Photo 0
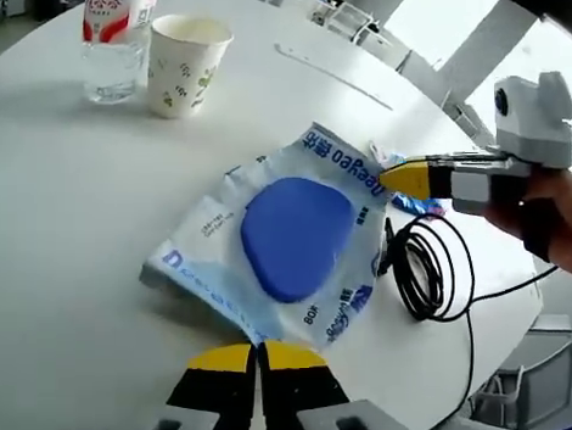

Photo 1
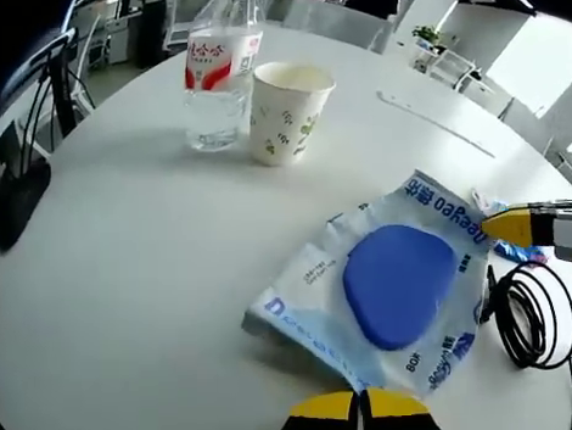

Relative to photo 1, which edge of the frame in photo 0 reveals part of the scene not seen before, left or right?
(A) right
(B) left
A
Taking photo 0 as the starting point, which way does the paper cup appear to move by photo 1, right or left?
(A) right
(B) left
A
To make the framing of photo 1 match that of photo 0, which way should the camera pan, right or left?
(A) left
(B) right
B
